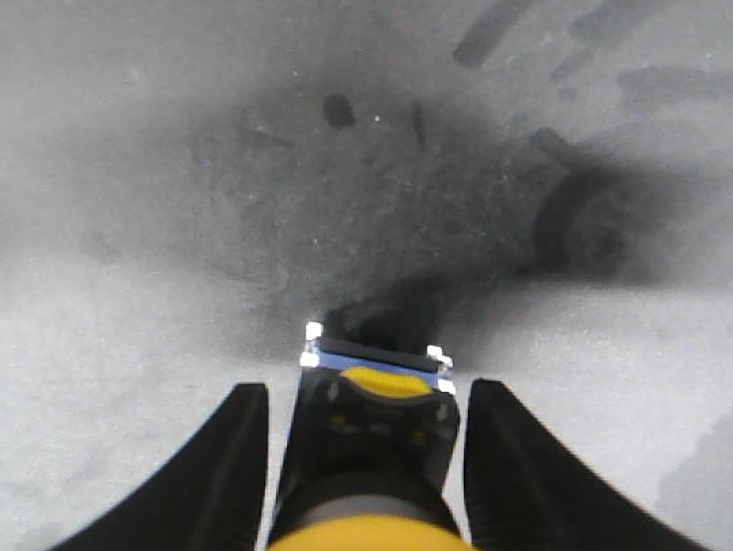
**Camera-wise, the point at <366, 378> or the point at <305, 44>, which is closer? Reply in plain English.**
That's the point at <366, 378>.

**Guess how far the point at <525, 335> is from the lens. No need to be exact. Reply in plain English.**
Its depth is about 15 cm.

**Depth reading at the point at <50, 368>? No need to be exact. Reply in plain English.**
Looks like 16 cm.

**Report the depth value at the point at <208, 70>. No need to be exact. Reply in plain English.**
About 14 cm from the camera.

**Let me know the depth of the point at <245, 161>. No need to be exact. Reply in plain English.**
About 14 cm.

